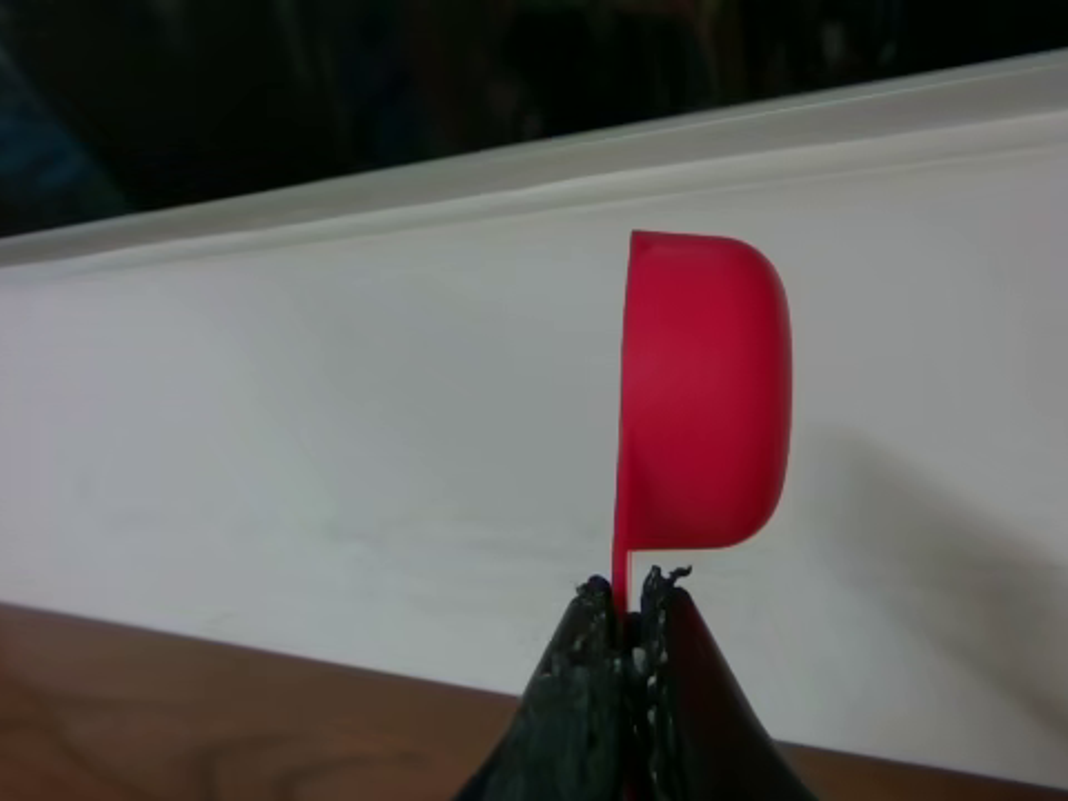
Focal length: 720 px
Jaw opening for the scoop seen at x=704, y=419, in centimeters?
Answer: 2.3
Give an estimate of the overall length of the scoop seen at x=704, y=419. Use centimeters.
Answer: 4.6
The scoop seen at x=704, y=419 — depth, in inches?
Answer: 3.8
